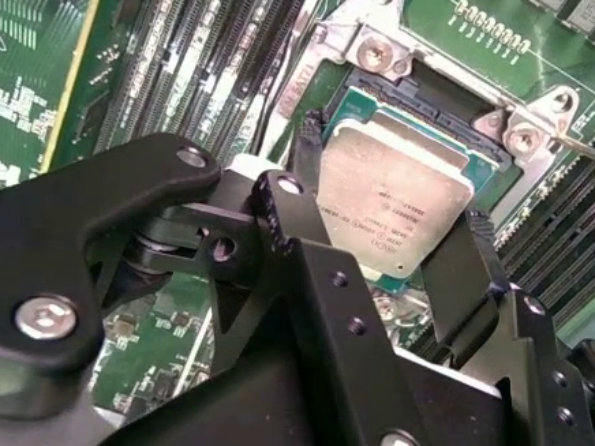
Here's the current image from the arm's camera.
Guess how far the cpu located at <389, 194> is from the lens. Reply in plain English.
Estimated at 144 mm.
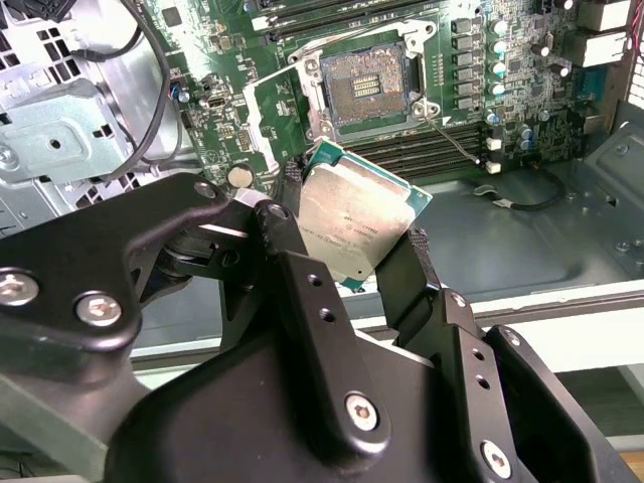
Guess how far the cpu located at <357, 215> is from the lens. Reply in plain English.
Estimated at 144 mm.
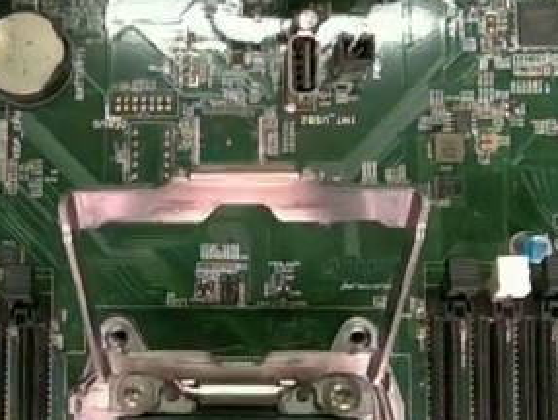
Guess how far the surface at <502, 51> is from the lens. Reply in plain English.
Estimated at 189 mm.
